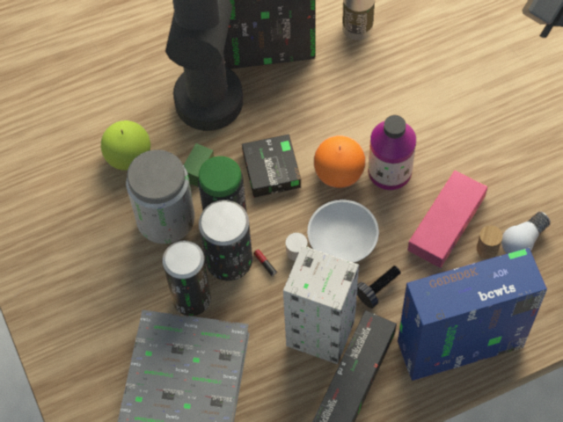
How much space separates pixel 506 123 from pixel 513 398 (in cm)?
88.5

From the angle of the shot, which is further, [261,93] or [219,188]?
[261,93]

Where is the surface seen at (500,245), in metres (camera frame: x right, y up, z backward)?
(0.306, -0.049, -1.751)

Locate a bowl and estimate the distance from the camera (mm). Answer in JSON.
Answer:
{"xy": [343, 230], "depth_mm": 1763}

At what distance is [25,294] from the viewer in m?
1.734

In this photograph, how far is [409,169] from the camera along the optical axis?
1764 millimetres

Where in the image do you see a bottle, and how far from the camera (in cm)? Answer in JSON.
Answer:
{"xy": [391, 153], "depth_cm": 171.2}

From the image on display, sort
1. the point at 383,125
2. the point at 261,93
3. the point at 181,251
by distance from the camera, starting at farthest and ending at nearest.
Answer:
the point at 261,93 > the point at 383,125 > the point at 181,251

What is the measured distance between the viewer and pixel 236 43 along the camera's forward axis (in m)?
1.839

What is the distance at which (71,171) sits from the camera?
5.977 feet

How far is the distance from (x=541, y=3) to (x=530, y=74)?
14.04 inches

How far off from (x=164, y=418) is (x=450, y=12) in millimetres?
776

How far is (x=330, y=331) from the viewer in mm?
1584

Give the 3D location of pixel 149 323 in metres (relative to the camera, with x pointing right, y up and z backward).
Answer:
(-0.176, -0.150, -1.675)

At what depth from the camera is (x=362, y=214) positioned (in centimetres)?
175.8

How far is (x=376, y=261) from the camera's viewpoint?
174.5 cm

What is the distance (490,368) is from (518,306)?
16.7 cm

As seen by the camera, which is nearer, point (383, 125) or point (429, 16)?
point (383, 125)

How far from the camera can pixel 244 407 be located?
1.652 meters
